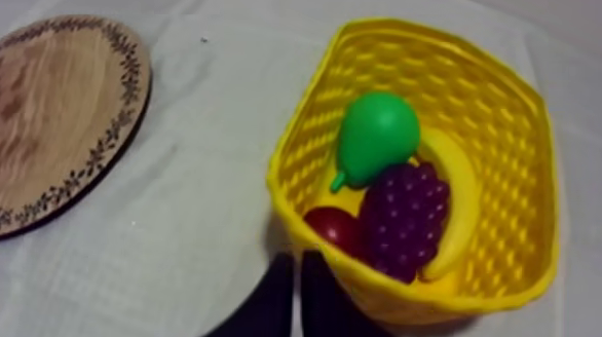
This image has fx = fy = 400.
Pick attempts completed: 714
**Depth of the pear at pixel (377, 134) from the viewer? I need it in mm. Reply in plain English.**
Its depth is about 289 mm.

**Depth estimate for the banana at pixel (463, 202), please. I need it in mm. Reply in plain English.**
300 mm.

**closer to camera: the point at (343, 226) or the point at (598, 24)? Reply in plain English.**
Closer: the point at (343, 226)

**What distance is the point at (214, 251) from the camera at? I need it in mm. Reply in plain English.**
I'd estimate 284 mm.

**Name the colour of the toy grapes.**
The toy grapes are purple.

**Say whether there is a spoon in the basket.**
No, there is no spoon in the basket.

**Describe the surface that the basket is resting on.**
A white cloth-covered surface

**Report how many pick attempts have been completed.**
714 pick attempts have been completed.

